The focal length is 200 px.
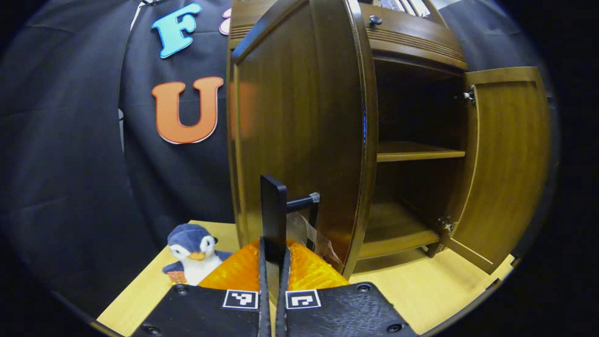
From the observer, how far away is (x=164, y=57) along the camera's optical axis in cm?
54.9

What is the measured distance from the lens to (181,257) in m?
0.299

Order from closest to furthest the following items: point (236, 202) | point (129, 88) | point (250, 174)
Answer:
point (250, 174)
point (236, 202)
point (129, 88)

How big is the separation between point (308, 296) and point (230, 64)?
36.1cm

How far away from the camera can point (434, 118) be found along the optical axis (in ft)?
1.560

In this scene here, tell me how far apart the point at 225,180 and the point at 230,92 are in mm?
495

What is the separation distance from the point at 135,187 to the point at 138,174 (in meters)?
0.068

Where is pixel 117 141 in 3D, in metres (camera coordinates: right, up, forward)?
(-0.689, 0.101, 0.495)

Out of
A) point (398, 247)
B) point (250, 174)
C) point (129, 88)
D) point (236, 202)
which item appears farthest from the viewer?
point (129, 88)

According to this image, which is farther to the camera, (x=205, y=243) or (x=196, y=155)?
(x=196, y=155)

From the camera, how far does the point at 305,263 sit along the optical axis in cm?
10.6

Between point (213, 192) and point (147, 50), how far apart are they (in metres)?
0.795

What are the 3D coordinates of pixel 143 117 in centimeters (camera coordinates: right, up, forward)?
(-62.8, 22.4, 58.0)

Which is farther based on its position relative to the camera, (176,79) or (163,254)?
(176,79)

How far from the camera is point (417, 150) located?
406 millimetres

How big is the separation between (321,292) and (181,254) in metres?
0.346

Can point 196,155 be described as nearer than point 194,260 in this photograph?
No

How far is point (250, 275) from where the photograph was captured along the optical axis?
0.297 feet

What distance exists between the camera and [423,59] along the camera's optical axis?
29.0 centimetres

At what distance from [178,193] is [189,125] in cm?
32.3

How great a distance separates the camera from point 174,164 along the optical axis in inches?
26.37

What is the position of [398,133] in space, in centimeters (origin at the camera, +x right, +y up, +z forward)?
(38.2, 14.1, 66.7)

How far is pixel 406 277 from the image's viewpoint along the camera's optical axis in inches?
15.21
